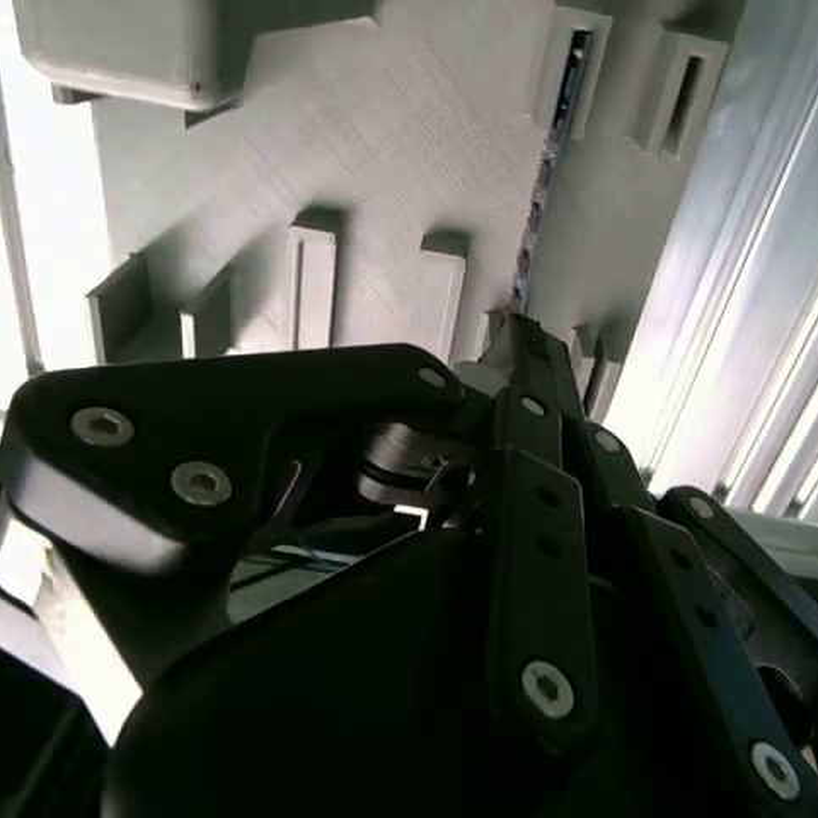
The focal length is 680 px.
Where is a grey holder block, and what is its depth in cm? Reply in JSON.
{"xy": [687, 67], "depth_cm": 20.6}
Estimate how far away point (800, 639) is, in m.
0.101
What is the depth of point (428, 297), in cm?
25.6
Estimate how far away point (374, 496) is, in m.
0.111
